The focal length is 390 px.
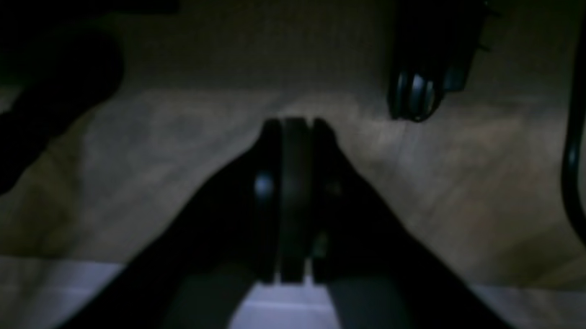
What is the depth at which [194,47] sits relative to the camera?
0.898ft

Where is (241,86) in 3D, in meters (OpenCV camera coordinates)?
(-0.038, -0.057, 0.290)

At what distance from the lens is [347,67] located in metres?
0.275

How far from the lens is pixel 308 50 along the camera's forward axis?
0.270 meters

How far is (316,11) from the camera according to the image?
0.253 meters

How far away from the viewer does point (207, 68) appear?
283 millimetres

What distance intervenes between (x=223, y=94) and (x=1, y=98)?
0.181m

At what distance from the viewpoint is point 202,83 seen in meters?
0.290

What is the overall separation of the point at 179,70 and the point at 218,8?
0.056 meters

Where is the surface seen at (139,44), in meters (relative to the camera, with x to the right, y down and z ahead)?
(-0.108, -0.085, 0.275)

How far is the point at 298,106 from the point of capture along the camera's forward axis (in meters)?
0.296

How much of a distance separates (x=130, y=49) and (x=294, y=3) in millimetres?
122

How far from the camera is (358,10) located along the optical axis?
25.1 cm

